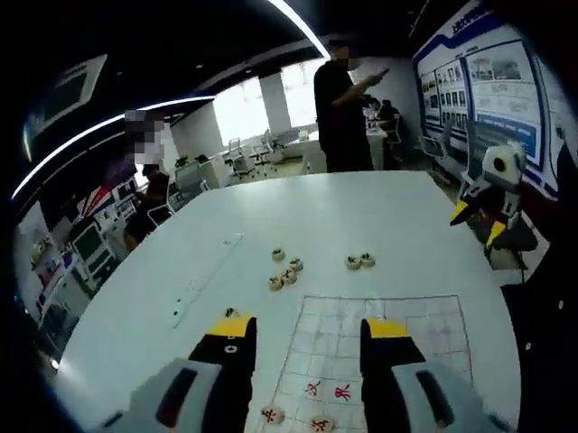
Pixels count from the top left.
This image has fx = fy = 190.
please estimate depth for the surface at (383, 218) About 41.9 cm
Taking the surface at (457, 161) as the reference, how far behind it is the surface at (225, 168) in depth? About 205.8 cm
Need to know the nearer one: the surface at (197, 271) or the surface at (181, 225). The surface at (197, 271)
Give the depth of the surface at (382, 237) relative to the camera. About 36.5 cm
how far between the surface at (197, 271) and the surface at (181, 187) About 265.7 cm
